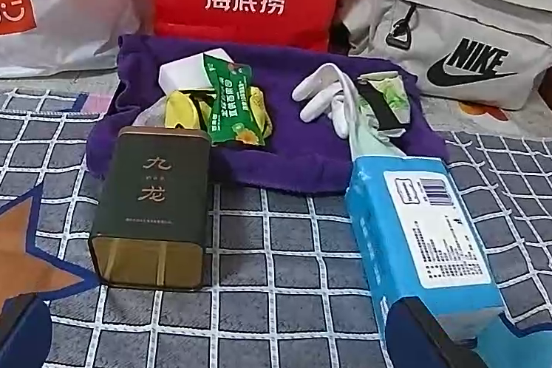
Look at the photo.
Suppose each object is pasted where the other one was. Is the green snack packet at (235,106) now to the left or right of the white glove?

right

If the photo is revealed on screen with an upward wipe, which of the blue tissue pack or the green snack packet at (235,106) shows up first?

the blue tissue pack

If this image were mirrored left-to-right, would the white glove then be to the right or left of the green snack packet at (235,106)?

left

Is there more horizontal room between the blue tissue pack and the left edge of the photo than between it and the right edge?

yes

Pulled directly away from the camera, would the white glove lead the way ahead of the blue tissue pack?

yes

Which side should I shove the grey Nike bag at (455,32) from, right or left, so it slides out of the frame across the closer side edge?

left

